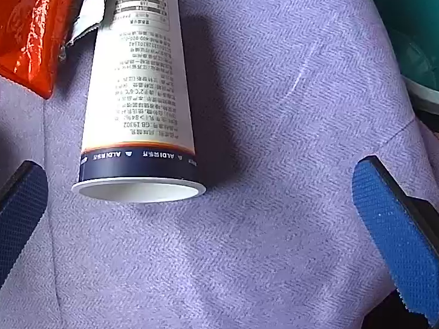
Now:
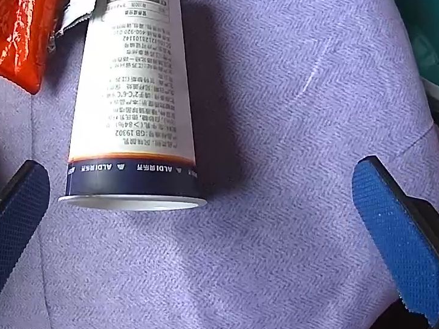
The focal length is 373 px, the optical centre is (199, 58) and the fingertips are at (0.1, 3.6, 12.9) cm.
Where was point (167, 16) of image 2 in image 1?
[168, 24]
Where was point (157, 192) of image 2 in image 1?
[162, 175]
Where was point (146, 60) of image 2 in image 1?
[150, 62]
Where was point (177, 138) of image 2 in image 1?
[178, 130]
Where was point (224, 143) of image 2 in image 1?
[221, 139]
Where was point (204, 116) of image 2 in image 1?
[202, 116]
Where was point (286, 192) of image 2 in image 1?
[279, 181]
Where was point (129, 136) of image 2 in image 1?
[136, 127]
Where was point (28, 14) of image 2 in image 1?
[40, 26]
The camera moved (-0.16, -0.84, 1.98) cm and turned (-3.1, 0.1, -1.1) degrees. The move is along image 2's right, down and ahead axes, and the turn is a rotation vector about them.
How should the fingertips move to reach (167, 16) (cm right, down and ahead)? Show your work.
In image 1: (168, 24)
Lens distortion: small
Without the rotation = (168, 24) rotated by (3.1, -0.1, 1.1) degrees = (168, 3)
Parallax in y = 3 - 16 = -13 px
Pixels from centre = 3 - 58 = -55 px
Depth = (focal length · move down - pixels from centre · move ahead) / parallax = (373 · (-0.84) - (-55) · 1.98) / (-13) = (-313.32 - (-108.9)) / (-13) = -204.42 / (-13) = 15.7 cm
Right of the camera = (x - centre x) · depth / focal length = (167 - 199) · 15.7 / 373 = -1.3 cm
Down from the camera = (y - centre y) · depth / focal length = (16 - 58) · 15.7 / 373 = -1.8 cm
Offset = (right, down, depth) - fingertips = (-1.3, -1.8, 15.7) - (0.1, 3.6, 12.9) = (-1.4, -5.4, 2.8) cm
Would closing now pinch that exact spot? no
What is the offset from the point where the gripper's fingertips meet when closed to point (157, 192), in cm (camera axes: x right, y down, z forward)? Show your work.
In image 1: (162, 175)
Lens distortion: small
Without the rotation = (162, 175) rotated by (3.1, -0.1, 1.1) degrees = (160, 152)
Parallax in y = 152 - 192 = -40 px
Pixels from centre = 152 - 58 = 94 px
Depth = (focal length · move down - pixels from centre · move ahead) / parallax = (373 · (-0.84) - 94 · 1.98) / (-40) = (-313.32 - 186.12) / (-40) = -499.44 / (-40) = 12.5 cm
Right of the camera ≈ -1.5 cm
Down from the camera ≈ 4.7 cm
Offset = (right, down, depth) - fingertips = (-1.5, 4.7, 12.5) - (0.1, 3.6, 12.9) = (-1.6, 1.1, -0.4) cm
Would closing now pinch that exact spot? yes
